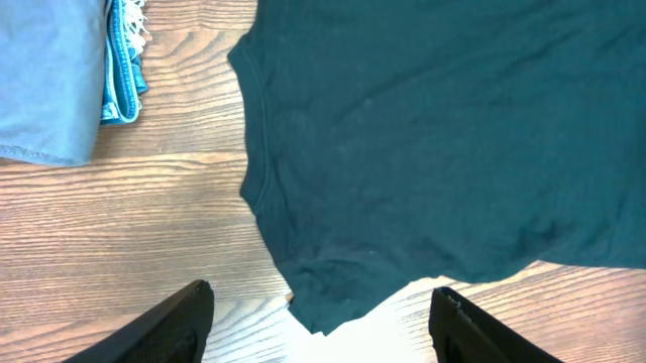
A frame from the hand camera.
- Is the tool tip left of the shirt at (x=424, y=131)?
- yes
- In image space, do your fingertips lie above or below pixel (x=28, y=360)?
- above
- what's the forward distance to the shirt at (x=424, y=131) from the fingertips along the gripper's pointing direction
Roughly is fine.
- 29 centimeters
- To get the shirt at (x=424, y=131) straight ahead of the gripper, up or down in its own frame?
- down
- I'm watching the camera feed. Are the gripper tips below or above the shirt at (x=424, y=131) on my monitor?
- below
